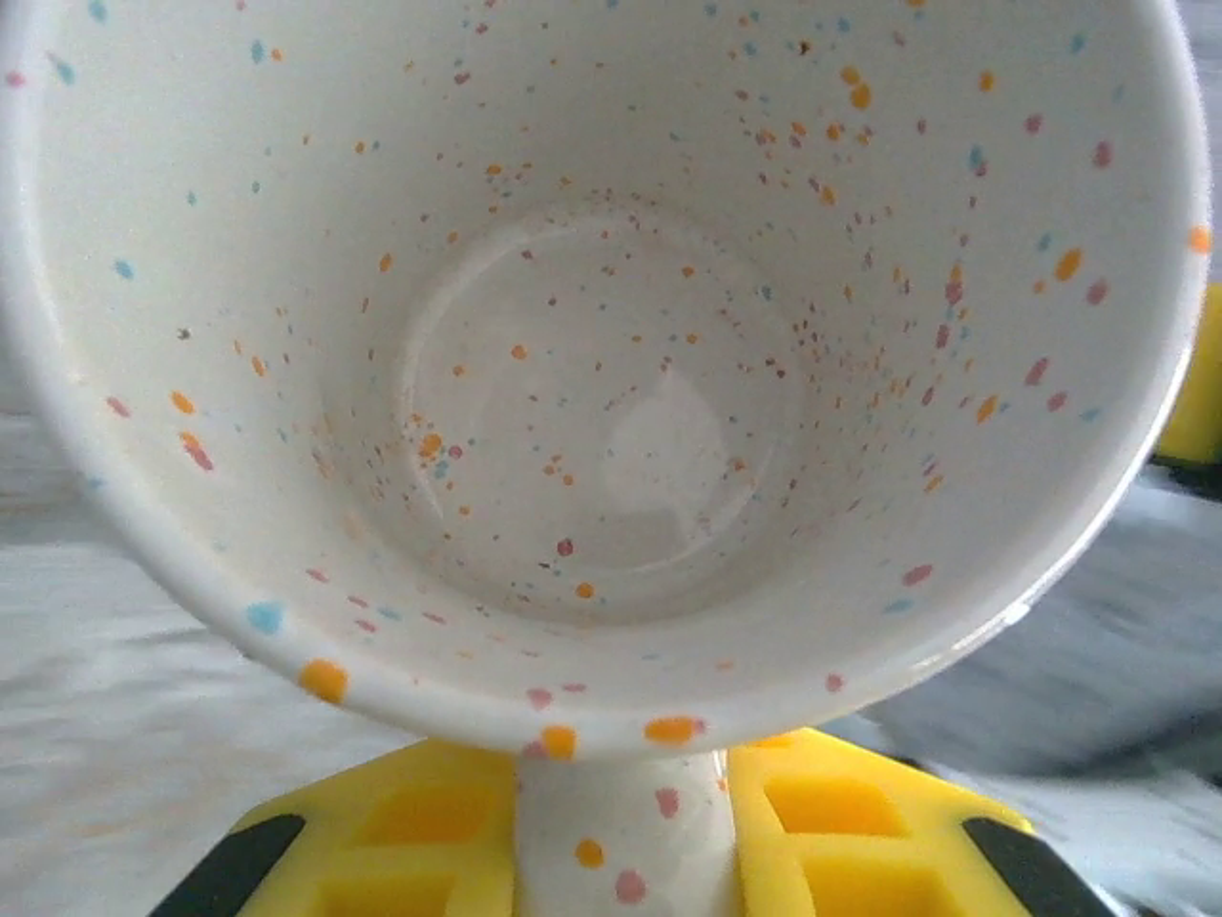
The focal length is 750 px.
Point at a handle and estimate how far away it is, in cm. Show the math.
Location: (615, 805)
Opposite edges: (514, 836), (734, 833)
Span in pixels = √((734 - 514)² + (836 - 833)²) = 220 px
Real span ≈ 1.7 cm
Distance = focal length · real span / span in pixels = 750 · 1.7 / 220 = 5.8 cm
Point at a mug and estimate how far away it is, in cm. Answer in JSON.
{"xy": [611, 423], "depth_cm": 13.8}
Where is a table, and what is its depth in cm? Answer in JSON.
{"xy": [115, 767], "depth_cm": 29.5}
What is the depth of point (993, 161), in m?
0.075
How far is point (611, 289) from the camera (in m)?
0.141
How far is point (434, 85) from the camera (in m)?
0.099
